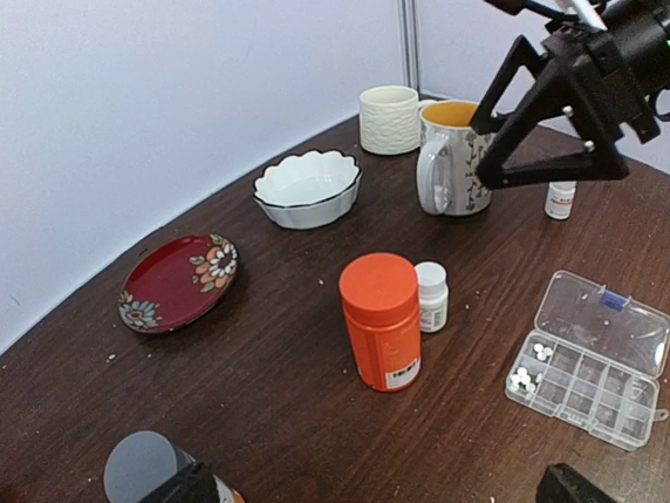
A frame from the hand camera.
<question>Would the gripper's fingertips be short of the orange bottle located at <378, 286> after a 80mm push forward?
A) Yes B) No</question>
<answer>A) Yes</answer>
<question>Is the pill box located at <607, 340> to the right of the gripper?
A) No B) Yes</question>
<answer>B) Yes</answer>
<question>If the gripper picked up the orange bottle located at <378, 286>, would it bring it closer to the camera or farther from the camera to place it at the red plate located at <178, 284>?
A) farther B) closer</question>
<answer>A) farther</answer>
<question>Is the gripper's alignment error with respect to the orange bottle located at <378, 286> more than 40mm?
A) Yes B) No</question>
<answer>B) No</answer>
<question>Say the robot moves its gripper 85mm forward in the direction it's pointing. Would the fingertips end up short of where they'd be level with the pill box located at <607, 340>?
A) Yes B) No</question>
<answer>A) Yes</answer>
<question>Relative position in the image: is the pill box located at <607, 340> right or left of the small white bottle located at <430, 274>?
A) right B) left</question>
<answer>A) right</answer>
<question>Which side is the orange bottle located at <378, 286> on compared to the red plate located at <178, 284> in the image, right or left?
A) right B) left</question>
<answer>A) right</answer>
